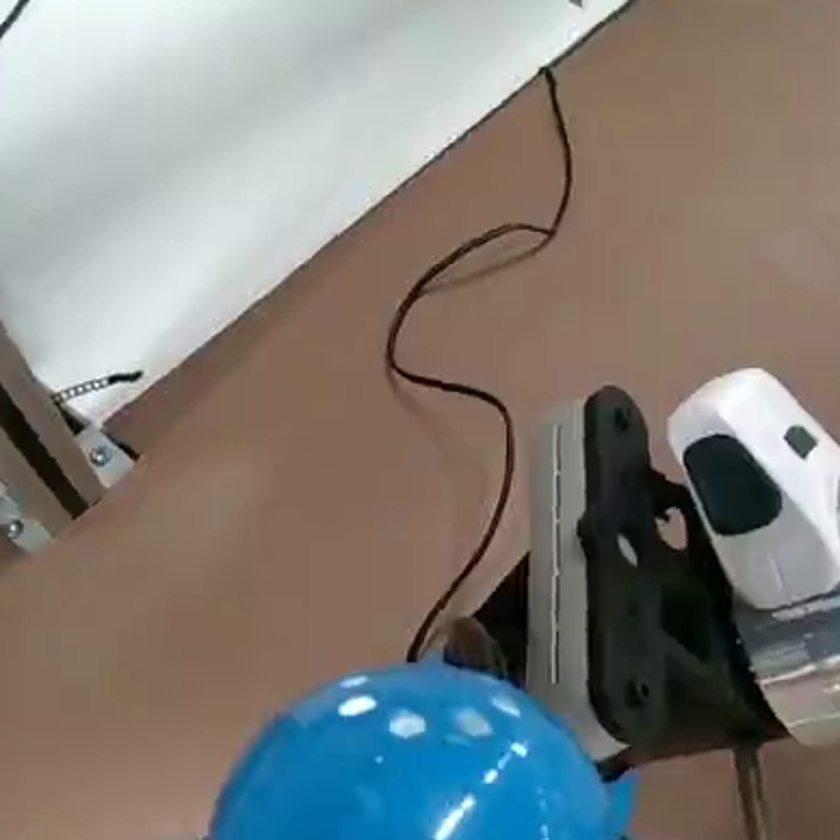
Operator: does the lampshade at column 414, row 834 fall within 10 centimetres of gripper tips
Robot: yes
